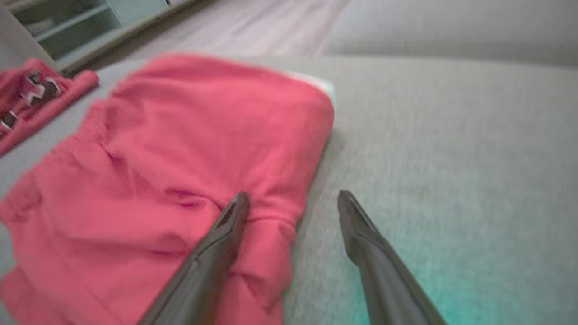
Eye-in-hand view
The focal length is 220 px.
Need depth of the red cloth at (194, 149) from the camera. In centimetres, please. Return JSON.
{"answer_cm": 10.9}
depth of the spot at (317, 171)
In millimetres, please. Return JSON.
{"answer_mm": 129}
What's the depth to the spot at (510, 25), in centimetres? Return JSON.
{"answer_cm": 28.1}
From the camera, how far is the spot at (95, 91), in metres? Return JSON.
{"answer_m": 0.303}
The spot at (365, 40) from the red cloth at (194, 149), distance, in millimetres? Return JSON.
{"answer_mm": 367}
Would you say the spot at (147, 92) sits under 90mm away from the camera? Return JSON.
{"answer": false}
